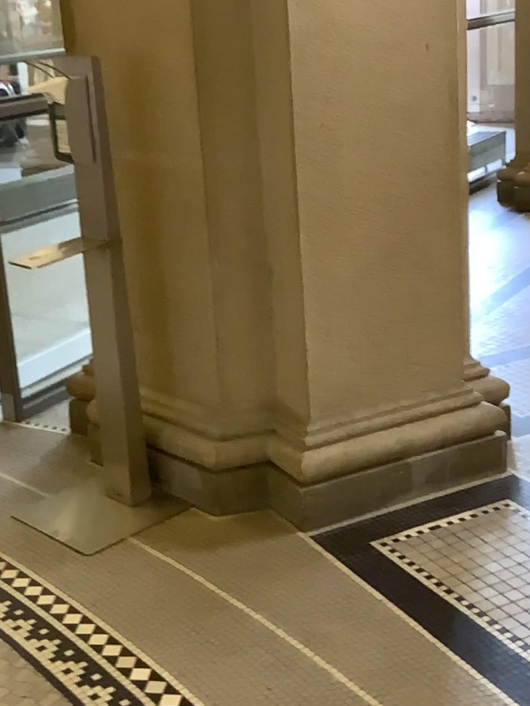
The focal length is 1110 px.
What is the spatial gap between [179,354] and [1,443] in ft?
3.13

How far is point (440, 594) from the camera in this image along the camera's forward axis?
283 centimetres

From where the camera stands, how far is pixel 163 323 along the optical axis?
341 centimetres

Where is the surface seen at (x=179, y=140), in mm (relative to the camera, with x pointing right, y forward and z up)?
(-243, 3134, 604)

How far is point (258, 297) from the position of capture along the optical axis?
10.5 ft

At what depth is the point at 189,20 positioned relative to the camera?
2.99m

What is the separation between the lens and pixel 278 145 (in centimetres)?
299

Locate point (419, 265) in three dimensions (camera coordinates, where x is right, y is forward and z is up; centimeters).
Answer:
(46, 332, 26)

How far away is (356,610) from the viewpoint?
2776mm

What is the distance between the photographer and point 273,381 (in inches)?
127

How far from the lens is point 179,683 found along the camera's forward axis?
8.29ft

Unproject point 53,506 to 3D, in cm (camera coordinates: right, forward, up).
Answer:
(-65, 343, -47)

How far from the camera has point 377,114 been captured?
3059mm

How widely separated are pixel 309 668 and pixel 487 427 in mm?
1165
